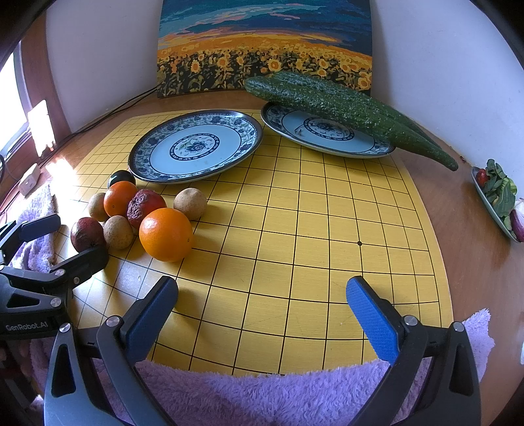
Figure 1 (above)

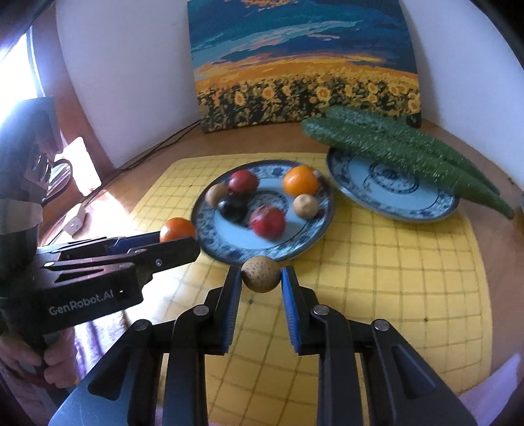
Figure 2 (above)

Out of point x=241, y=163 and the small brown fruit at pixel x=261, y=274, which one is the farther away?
I'd go with point x=241, y=163.

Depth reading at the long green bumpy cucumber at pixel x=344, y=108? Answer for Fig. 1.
Maybe 18.8 centimetres.

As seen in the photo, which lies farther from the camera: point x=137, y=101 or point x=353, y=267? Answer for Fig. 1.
Point x=137, y=101 is farther.

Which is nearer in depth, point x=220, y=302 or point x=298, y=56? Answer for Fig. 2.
I'd say point x=220, y=302.

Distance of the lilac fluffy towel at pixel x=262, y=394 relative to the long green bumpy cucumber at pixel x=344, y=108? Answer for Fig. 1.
They're about 25.8 centimetres apart.

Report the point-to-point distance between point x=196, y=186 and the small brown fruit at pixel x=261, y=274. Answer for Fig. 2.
They're about 19.7 centimetres apart.

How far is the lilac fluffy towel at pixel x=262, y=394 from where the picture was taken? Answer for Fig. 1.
Looks like 7.1 centimetres.

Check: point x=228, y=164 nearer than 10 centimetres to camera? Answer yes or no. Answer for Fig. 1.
No

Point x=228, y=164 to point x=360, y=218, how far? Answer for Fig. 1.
Roughly 11.7 centimetres in a straight line.

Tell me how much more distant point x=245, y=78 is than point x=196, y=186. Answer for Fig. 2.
The gap is 7.2 centimetres.

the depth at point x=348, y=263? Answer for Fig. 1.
Estimated at 12.5 centimetres.

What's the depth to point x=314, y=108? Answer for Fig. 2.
About 35.0 centimetres.

